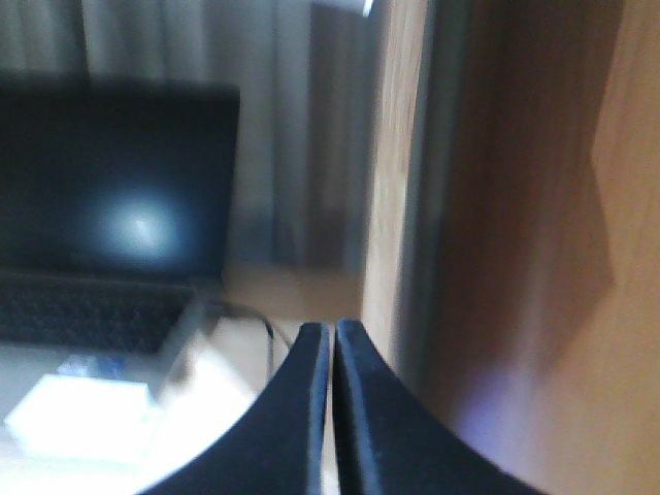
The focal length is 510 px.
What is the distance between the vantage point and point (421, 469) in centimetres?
6.3

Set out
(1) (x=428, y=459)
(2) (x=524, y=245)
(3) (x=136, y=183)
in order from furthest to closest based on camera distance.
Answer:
(3) (x=136, y=183)
(2) (x=524, y=245)
(1) (x=428, y=459)

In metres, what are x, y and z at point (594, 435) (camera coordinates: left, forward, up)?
(-0.184, 0.361, -0.145)

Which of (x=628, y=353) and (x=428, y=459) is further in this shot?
(x=628, y=353)

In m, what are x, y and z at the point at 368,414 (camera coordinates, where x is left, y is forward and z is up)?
(-0.006, 0.078, -0.028)

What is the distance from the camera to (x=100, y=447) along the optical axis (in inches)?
13.44

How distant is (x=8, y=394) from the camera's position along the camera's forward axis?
0.37 metres

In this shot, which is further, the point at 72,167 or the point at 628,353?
the point at 72,167

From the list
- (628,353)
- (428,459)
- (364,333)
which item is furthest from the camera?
(628,353)

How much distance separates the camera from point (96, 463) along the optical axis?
1.145ft

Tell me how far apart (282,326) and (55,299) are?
0.729 feet

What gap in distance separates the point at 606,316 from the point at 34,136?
57.7 cm

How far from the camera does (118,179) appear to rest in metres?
0.56

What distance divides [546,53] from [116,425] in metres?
0.43

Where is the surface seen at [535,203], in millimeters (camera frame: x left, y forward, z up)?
(-168, 422, 22)

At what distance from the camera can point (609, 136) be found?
0.34 m

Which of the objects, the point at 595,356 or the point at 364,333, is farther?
the point at 595,356

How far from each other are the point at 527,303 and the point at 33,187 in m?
0.52

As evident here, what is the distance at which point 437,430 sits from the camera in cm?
7.4

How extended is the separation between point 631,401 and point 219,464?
349 mm

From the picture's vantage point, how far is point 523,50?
17.92 inches

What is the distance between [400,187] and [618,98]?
0.552 ft

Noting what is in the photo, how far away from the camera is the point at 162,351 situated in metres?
0.43
